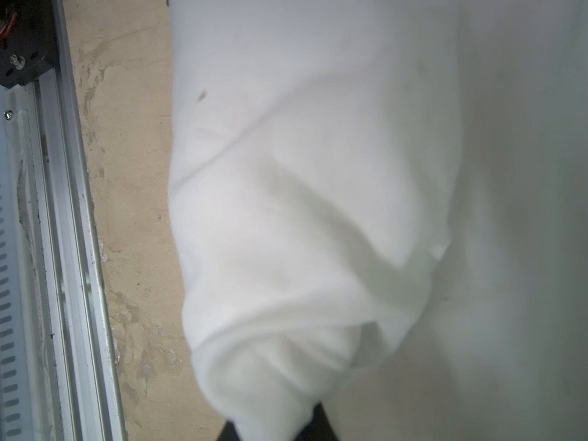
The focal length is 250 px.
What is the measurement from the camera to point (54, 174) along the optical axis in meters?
0.220

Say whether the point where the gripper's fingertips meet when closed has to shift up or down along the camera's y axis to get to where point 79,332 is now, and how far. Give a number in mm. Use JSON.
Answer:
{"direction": "down", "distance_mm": 39}

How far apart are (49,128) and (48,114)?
0.014 meters

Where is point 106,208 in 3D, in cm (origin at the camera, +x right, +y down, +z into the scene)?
(-16.3, -0.9, 20.3)

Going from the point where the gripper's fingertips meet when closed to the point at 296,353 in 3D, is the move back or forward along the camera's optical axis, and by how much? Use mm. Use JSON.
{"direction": "back", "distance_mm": 19}

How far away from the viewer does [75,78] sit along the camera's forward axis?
0.226m

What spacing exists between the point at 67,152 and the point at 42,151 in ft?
0.108

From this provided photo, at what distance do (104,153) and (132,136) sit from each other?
0.033 m

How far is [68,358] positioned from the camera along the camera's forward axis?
0.197 m

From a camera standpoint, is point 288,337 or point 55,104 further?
point 55,104

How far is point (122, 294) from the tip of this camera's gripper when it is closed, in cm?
16.5

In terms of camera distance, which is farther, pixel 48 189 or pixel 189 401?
pixel 48 189

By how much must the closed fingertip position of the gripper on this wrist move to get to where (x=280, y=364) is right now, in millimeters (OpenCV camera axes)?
(2, -10, -21)

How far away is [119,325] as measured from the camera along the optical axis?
190 millimetres

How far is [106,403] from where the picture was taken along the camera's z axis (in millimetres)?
186

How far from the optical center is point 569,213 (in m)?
0.129

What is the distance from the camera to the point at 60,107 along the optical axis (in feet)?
0.740

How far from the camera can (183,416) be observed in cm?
17.1

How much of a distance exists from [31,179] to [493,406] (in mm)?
388

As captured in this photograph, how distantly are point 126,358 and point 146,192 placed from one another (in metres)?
0.123

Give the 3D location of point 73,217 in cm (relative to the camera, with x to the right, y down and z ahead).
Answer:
(-19.9, -0.3, 21.0)

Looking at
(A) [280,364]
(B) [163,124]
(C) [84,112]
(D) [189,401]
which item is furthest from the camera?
(C) [84,112]

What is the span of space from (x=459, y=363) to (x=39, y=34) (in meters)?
0.425

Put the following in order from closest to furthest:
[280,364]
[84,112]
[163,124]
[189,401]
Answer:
[280,364], [189,401], [163,124], [84,112]

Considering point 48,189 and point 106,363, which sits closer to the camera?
point 106,363

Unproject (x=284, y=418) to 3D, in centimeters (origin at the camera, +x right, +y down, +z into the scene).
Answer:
(-0.3, 4.7, 6.3)

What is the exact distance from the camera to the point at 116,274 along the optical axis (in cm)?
19.5
